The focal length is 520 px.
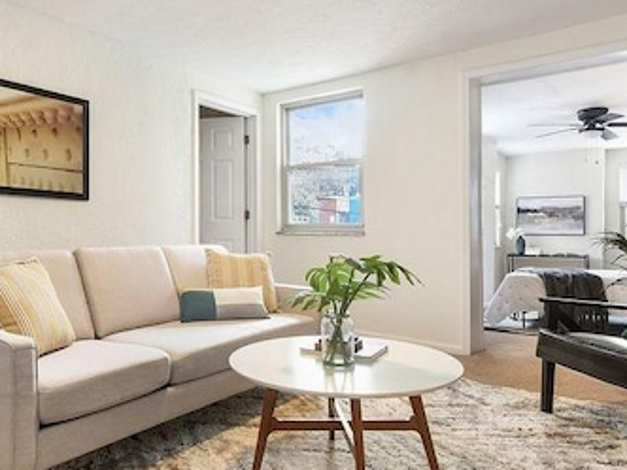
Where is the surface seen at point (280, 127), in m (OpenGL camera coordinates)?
(-0.37, 1.11, -5.31)

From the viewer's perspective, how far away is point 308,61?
14.4ft

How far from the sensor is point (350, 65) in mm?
4537

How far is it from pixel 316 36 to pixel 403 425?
9.40 ft

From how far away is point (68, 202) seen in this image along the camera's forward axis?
3491 millimetres

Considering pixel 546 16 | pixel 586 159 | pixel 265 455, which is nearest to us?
pixel 265 455

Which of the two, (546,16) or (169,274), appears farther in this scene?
(546,16)

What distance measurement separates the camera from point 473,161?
4314 millimetres

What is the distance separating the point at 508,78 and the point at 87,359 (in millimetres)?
3699

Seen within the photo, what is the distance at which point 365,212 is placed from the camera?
4779 mm

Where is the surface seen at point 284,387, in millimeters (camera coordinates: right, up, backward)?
(-108, -507, -1748)

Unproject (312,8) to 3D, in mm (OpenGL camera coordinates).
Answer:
(-24, 1460, -3346)

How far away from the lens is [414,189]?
14.8 ft

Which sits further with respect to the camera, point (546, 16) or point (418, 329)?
point (418, 329)

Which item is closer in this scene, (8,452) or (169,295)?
(8,452)

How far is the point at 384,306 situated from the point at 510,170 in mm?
5386

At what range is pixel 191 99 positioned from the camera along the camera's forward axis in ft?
14.8

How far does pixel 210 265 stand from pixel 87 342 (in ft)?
3.44

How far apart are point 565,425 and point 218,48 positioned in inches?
132

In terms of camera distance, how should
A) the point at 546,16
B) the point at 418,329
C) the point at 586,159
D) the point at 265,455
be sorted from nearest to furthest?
the point at 265,455 → the point at 546,16 → the point at 418,329 → the point at 586,159

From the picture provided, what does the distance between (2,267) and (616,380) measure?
2.66 m

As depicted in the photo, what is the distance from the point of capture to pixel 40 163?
3.28 m

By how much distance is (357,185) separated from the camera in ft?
16.5
